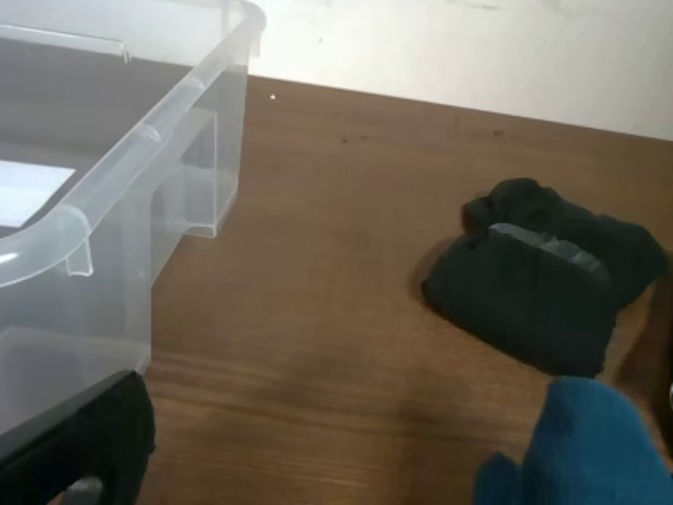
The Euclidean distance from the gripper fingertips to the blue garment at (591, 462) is 90 millimeters.
